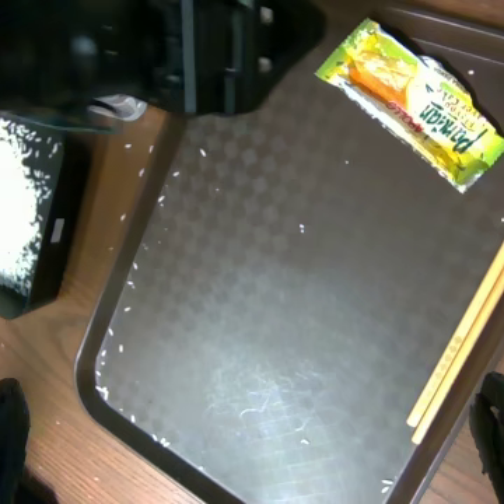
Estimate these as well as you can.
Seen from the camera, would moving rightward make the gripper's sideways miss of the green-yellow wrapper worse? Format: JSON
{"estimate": "no"}
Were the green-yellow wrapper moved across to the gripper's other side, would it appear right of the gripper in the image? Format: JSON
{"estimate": "no"}
